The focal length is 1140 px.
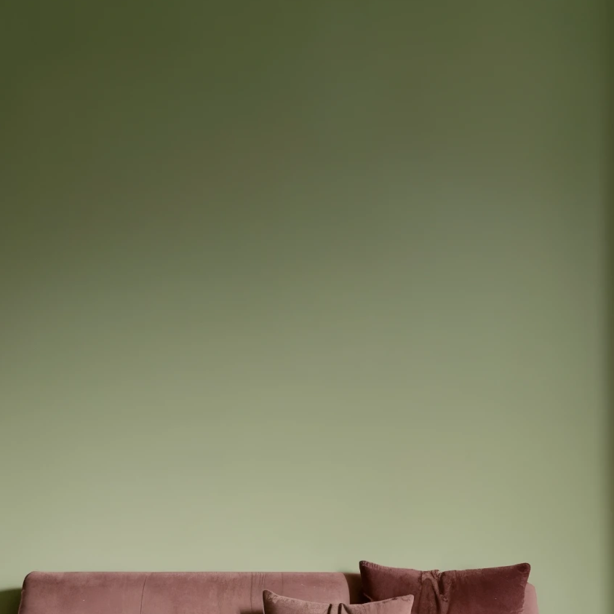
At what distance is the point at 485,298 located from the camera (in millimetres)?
3919

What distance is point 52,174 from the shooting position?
4.06m

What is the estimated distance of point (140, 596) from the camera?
12.2ft

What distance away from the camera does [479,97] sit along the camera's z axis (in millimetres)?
4018

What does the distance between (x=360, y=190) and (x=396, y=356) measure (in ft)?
1.94

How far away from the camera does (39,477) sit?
12.9 feet

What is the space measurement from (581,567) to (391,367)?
3.10 ft

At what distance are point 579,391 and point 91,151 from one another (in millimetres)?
1885

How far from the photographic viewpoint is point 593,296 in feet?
12.8

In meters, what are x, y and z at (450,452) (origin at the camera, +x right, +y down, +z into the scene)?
(0.49, 0.50, 3.86)

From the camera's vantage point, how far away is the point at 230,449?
3.90 meters

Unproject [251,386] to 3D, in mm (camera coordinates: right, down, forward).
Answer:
(-190, 279, 3927)

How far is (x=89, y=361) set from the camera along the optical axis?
397 cm

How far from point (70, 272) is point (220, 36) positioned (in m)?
0.98

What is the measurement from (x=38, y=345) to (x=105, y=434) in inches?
15.1

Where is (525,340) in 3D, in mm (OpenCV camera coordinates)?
(756, 116, 3894)

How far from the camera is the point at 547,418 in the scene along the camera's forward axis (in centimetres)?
385

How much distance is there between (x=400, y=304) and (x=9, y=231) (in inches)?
54.3
